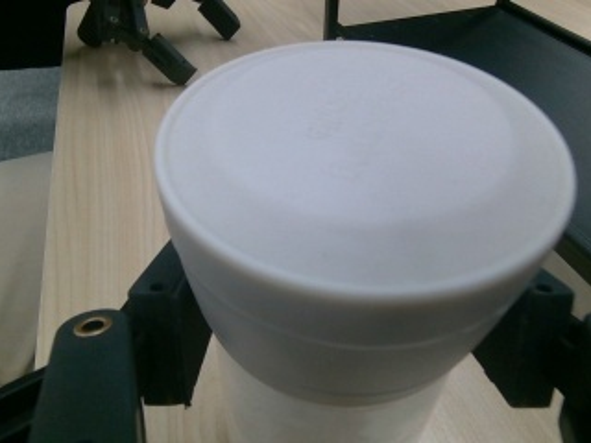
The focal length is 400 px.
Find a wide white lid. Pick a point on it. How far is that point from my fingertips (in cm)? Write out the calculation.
Where the fingertips would meet: at (326, 244), depth ≈ 11.2 cm
Wide white lid: at (364, 170), depth ≈ 5.9 cm
Forward = object depth - fingertip depth = 5.9 - 11.2 = -5.3 cm
Right of the fingertips ≈ 0.1 cm
Down from the fingertips ≈ -1.4 cm
Total distance = sqrt(forward^2 + right^2 + down^2) = sqrt((-5.3)^2 + 0.1^2 + (-1.4)^2) = 5.5 cm
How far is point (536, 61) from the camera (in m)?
0.348
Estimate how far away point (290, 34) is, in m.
0.411
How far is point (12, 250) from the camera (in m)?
0.277
